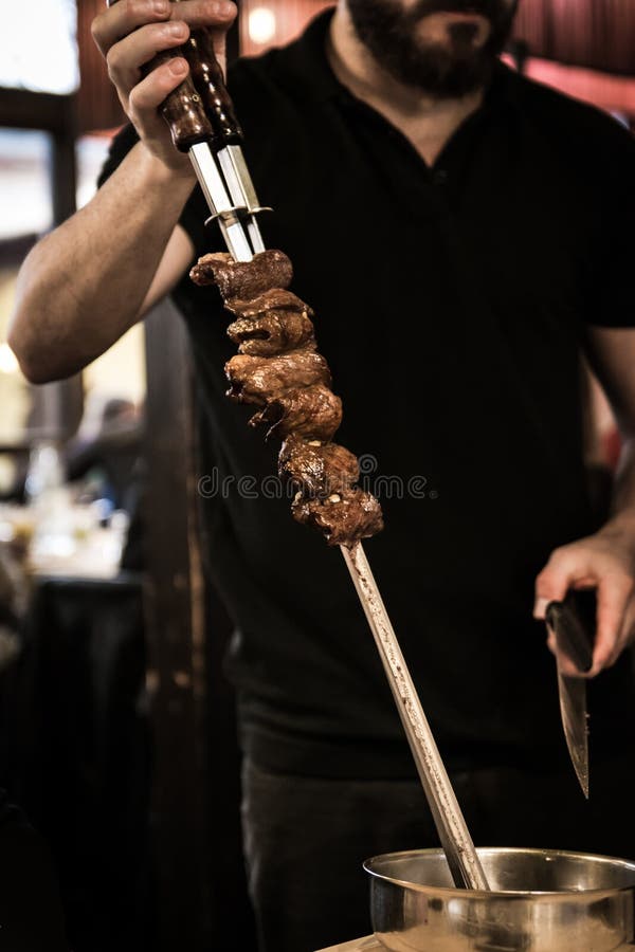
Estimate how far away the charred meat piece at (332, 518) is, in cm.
85.2
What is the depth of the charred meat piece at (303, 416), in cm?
86.8
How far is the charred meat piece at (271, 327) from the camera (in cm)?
87.0
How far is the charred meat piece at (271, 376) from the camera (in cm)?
86.0
